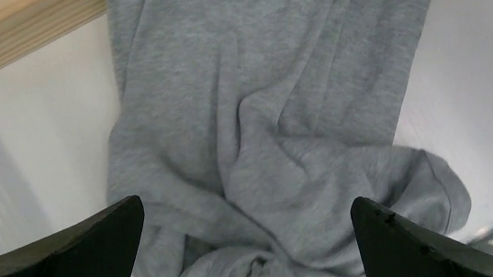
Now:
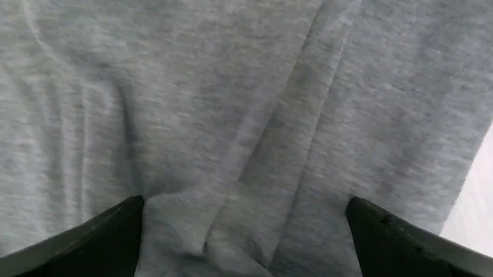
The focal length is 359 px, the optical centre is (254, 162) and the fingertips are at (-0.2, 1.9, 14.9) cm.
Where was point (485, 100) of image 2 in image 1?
[410, 40]
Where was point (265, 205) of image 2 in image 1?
[310, 98]
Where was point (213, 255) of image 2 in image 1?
[284, 124]
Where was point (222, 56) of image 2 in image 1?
[288, 23]
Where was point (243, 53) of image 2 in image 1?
[298, 21]
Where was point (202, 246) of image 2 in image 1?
[279, 119]
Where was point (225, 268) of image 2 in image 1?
[291, 131]
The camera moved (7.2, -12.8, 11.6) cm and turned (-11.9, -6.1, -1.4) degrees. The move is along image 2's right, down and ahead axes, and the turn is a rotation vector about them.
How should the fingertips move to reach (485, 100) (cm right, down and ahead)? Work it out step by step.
Match in image 1: (410, 40)
Lens distortion: small
With the camera's turn undone = (410, 40) rotated by (11.9, 6.1, 1.4) degrees = (482, -56)
Disparity in y = -56 − 100 = -156 px
Pixels from centre = -56 − 162 = -218 px
Depth = (focal length × move down − pixels from centre × move ahead) ÷ disparity = (359 × (-12.8) − (-218) × 11.6) ÷ (-156) = (-4595.2 − (-2528.8)) ÷ (-156) = -2066.4 ÷ (-156) = 13.2 cm
Right of the camera = (x − centre x) × depth ÷ focal length = (485 − 254) × 13.2 ÷ 359 = 8.5 cm
Down from the camera = (y − centre y) × depth ÷ focal length = (100 − 162) × 13.2 ÷ 359 = -2.3 cm
From the fingertips = (right, down, depth) − fingertips = (8.5, -2.3, 13.2) − (-0.2, 1.9, 14.9) = (8.7, -4.2, -1.7) cm
Between the fingers? no
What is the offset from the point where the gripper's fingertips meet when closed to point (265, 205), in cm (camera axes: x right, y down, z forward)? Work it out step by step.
Match in image 1: (310, 98)
Lens distortion: small
With the camera's turn undone = (310, 98) rotated by (11.9, 6.1, 1.4) degrees = (358, 16)
Disparity in y = 16 − 205 = -189 px
Pixels from centre = 16 − 162 = -146 px
Depth = (focal length × move down − pixels from centre × move ahead) ÷ disparity = (359 × (-12.8) − (-146) × 11.6) ÷ (-189) = (-4595.2 − (-1693.6)) ÷ (-189) = -2901.6 ÷ (-189) = 15.4 cm
Right of the camera = (x − centre x) × depth ÷ focal length = (265 − 254) × 15.4 ÷ 359 = 0.5 cm
Down from the camera = (y − centre y) × depth ÷ focal length = (205 − 162) × 15.4 ÷ 359 = 1.8 cm
From the fingertips = (right, down, depth) − fingertips = (0.5, 1.8, 15.4) − (-0.2, 1.9, 14.9) = (0.7, -0.1, 0.5) cm
Between the fingers? yes
